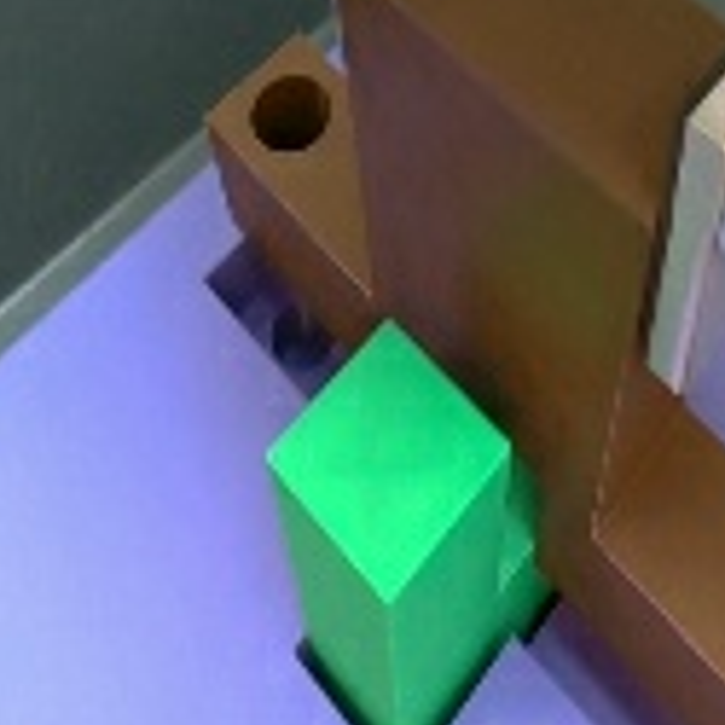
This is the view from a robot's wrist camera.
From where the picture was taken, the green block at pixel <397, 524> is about 144mm away.
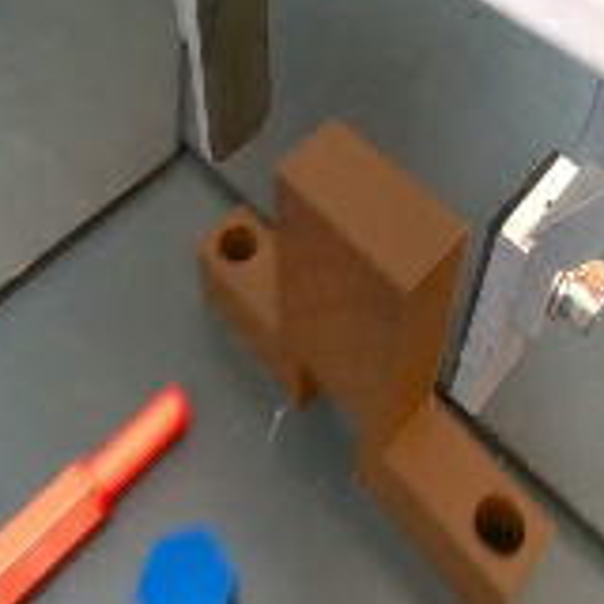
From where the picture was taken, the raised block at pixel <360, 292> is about 193mm away.
